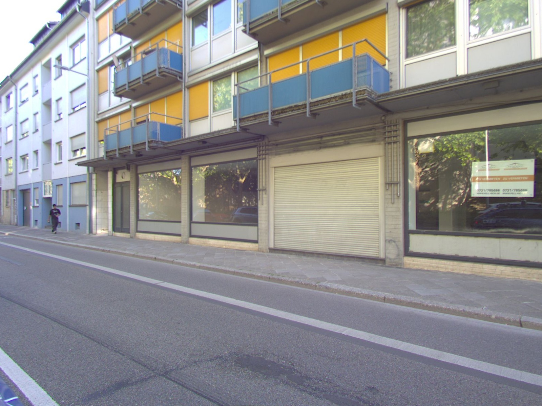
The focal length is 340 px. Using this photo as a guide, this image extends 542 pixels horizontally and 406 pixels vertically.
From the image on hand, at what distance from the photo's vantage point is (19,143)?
2741 centimetres

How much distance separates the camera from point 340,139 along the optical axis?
8.96m

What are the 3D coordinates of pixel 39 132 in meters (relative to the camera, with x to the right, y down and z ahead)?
(-17.09, -5.08, 24.01)

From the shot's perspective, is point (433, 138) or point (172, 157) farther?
point (172, 157)

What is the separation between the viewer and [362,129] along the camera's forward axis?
852cm

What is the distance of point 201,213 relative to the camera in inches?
527

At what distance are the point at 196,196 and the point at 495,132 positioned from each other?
9.70 m

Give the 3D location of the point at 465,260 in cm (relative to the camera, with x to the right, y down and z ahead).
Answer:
(401, 115, 725)

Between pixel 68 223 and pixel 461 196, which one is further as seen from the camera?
pixel 68 223

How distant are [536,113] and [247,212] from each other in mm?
16414

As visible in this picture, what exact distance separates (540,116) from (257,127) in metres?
6.07

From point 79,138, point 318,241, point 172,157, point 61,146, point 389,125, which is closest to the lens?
point 389,125

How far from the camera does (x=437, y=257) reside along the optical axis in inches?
300

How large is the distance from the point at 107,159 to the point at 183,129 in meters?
4.10

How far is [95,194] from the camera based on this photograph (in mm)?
17927

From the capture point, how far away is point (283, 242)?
33.4ft

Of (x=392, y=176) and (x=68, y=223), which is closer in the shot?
(x=392, y=176)

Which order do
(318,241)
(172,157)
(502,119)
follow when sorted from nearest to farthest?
(502,119)
(318,241)
(172,157)

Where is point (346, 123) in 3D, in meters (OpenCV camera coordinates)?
(1.94, -1.98, 8.82)

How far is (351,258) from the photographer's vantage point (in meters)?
8.78

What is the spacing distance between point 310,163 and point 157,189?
9474mm

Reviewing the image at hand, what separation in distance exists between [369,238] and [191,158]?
745 centimetres

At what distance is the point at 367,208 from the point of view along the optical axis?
8.59 metres
